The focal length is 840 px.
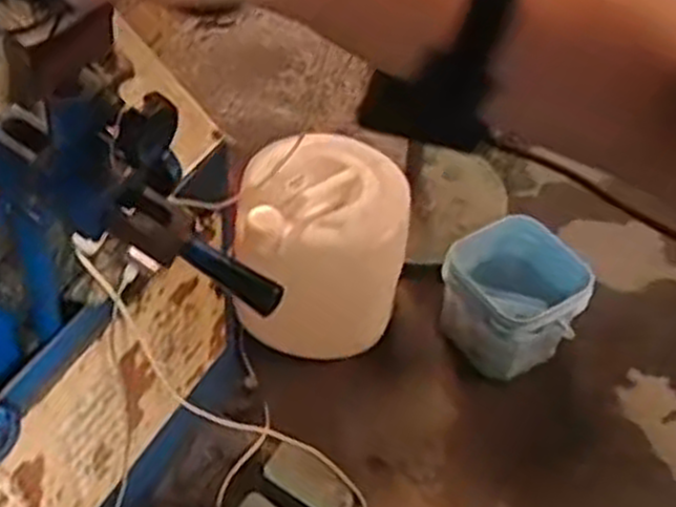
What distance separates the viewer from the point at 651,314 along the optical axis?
170.4cm

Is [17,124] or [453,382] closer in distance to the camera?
[17,124]

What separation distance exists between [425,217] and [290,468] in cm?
66.7

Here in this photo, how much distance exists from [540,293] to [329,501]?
1.852 feet

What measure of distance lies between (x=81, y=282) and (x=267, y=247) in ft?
1.736

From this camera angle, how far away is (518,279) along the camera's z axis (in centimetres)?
161.7

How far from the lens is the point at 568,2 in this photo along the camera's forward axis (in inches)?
15.70

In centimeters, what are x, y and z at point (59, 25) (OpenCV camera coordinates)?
(-17.6, -14.4, 51.0)

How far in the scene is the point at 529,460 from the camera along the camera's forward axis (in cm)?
154.3

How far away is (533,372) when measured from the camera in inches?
65.59

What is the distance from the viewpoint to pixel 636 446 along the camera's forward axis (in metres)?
1.580

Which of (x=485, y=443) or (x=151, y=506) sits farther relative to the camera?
(x=485, y=443)

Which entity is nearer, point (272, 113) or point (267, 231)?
point (267, 231)

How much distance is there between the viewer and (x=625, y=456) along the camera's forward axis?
1566 mm

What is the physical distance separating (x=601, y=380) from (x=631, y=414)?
7.5cm

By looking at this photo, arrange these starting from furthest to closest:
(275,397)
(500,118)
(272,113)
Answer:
(272,113), (275,397), (500,118)

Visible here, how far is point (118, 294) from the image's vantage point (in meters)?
0.942

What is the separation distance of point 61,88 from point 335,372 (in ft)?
3.562

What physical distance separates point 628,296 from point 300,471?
2.534ft

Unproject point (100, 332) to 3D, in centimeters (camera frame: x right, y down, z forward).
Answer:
(-27.1, 9.0, 94.6)

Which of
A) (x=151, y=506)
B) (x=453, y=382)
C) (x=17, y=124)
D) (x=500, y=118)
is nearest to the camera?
(x=500, y=118)

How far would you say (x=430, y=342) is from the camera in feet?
5.547

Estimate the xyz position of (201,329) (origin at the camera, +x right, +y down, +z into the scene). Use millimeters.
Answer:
(-198, 108, 1206)
